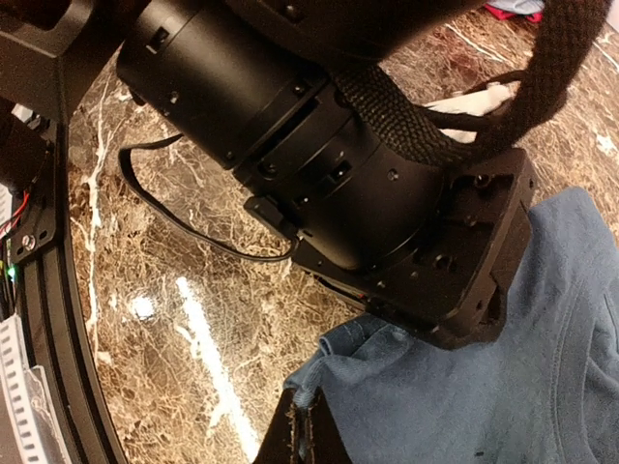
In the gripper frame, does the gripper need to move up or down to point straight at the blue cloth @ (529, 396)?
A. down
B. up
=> A
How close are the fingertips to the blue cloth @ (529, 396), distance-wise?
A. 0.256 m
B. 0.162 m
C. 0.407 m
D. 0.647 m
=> B
